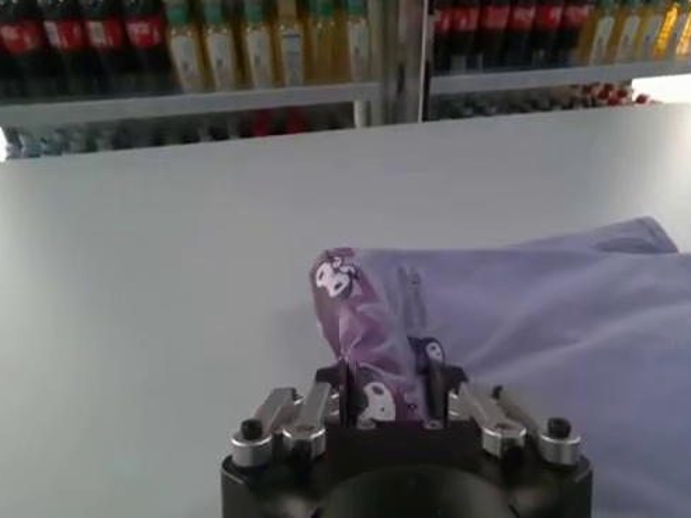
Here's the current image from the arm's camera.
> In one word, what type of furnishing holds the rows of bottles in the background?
Shelves
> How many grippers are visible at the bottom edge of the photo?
One gripper
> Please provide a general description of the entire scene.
A black and silver gripper is holding part of a light purple cloth with a darker purple section printed with white character designs. The cloth lies on a plain, pale surface. Behind it are shelves stocked with rows of bottles containing dark and yellowish liquids.
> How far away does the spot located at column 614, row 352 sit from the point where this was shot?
approx. 23.9cm
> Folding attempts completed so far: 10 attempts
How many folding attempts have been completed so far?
A total of 10 folding attempts have been completed so far.
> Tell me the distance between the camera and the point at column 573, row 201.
approx. 40.9cm
